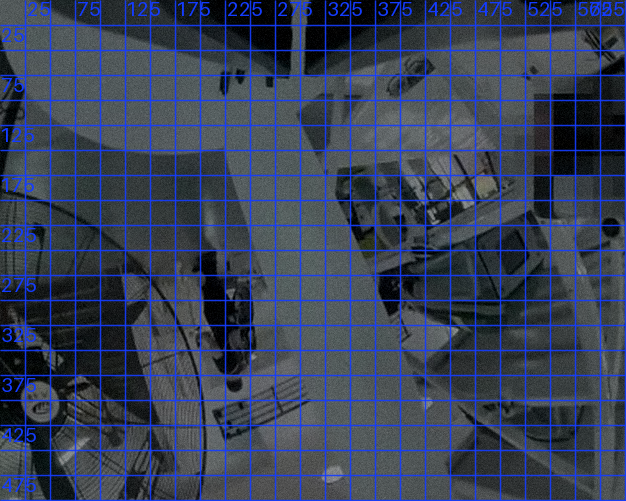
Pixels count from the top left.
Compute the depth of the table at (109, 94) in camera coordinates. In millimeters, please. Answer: 234
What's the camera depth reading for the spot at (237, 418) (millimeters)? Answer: 5092
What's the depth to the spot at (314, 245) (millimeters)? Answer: 648
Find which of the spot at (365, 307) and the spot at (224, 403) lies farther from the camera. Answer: spot at (224, 403)
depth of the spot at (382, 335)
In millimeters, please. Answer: 641
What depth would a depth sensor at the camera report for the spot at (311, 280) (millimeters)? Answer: 638
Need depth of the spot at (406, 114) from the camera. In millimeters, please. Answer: 705
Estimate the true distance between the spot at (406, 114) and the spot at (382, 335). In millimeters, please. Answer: 673
